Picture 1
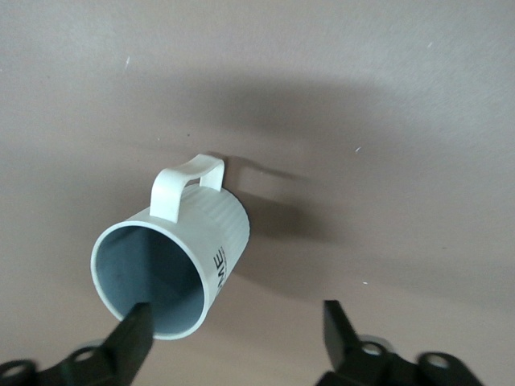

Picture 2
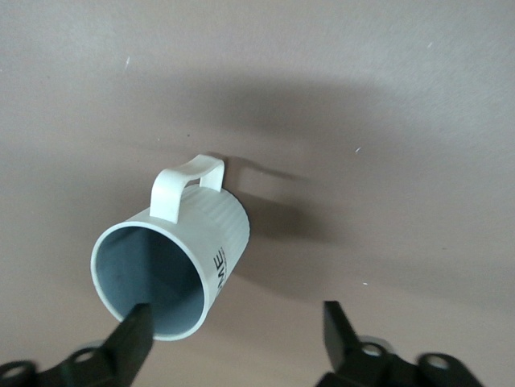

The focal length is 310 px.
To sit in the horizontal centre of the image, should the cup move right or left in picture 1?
right

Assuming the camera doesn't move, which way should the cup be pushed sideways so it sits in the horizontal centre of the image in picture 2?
right

